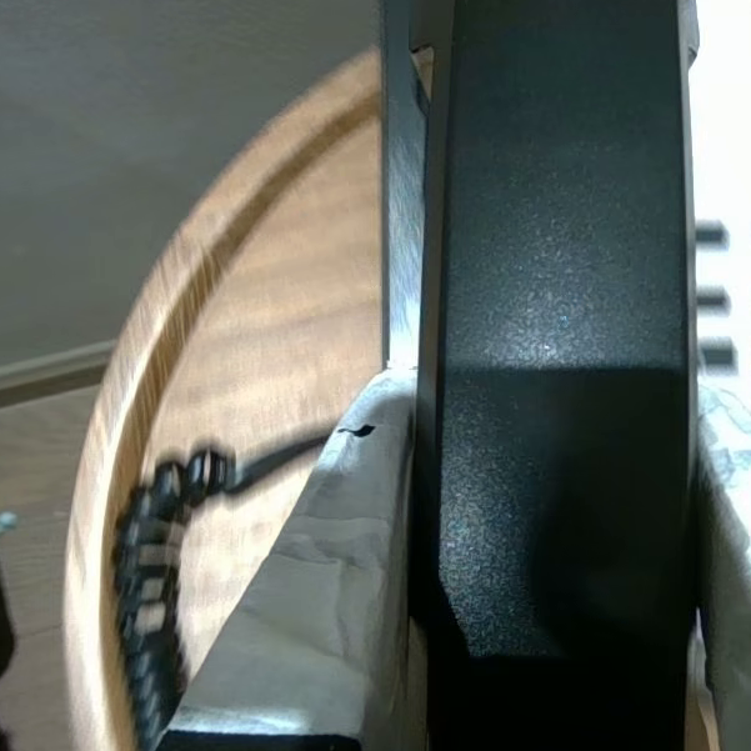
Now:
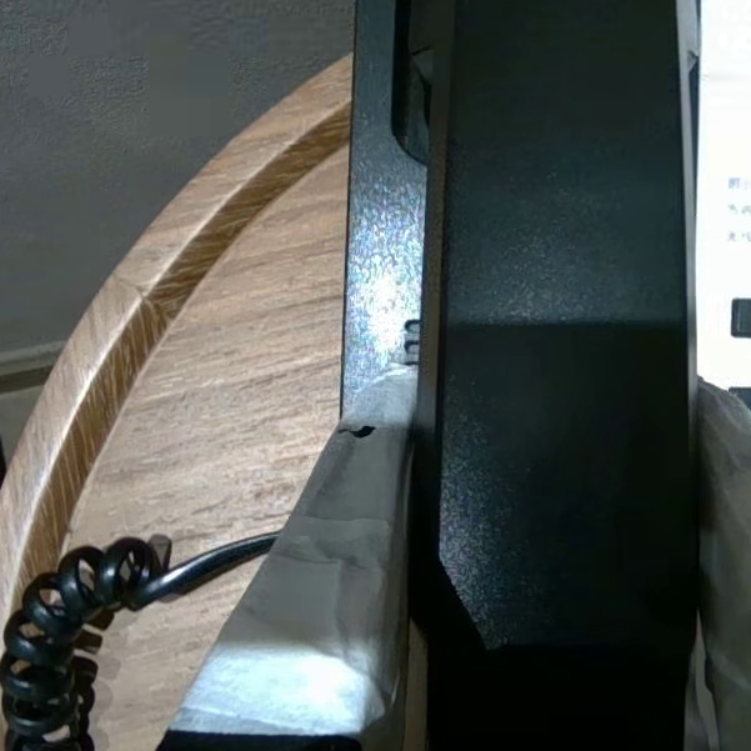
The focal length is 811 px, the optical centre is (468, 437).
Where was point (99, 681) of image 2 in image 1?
[183, 572]
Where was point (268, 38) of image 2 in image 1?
[258, 56]
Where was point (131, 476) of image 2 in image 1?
[199, 400]
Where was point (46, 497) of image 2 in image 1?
[131, 417]
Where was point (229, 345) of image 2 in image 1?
[275, 291]
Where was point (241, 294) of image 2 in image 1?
[283, 249]
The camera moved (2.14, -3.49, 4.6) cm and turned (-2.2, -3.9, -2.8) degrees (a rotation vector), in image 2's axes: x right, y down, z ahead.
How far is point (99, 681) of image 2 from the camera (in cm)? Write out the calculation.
In image 1: (183, 572)
Lens distortion: small
With the camera's turn undone = (183, 572) rotated by (2.2, 3.9, 2.8) degrees = (240, 525)
Parallax in y = 525 − 681 = -156 px
Pixels from centre = 525 − 437 = 88 px
Depth = (focal length × move down − pixels from centre × move ahead) / parallax = (811 × (-3.49) − 88 × 4.6) / (-156) = (-2830.39 − 404.8) / (-156) = -3235.19 / (-156) = 20.7 cm
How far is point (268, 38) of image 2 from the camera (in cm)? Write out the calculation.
In image 1: (258, 56)
Lens distortion: small
With the camera's turn undone = (258, 56) rotated by (2.2, 3.9, 2.8) degrees = (332, 15)
Parallax in x = 332 − 268 = 64 px
Pixels from centre = 332 − 468 = -136 px
Depth = (focal length × move right − pixels from centre × move ahead) / parallax = (811 × 2.14 − (-136) × 4.6) / 64 = (1735.54 − (-625.6)) / 64 = 2361.14 / 64 = 36.9 cm
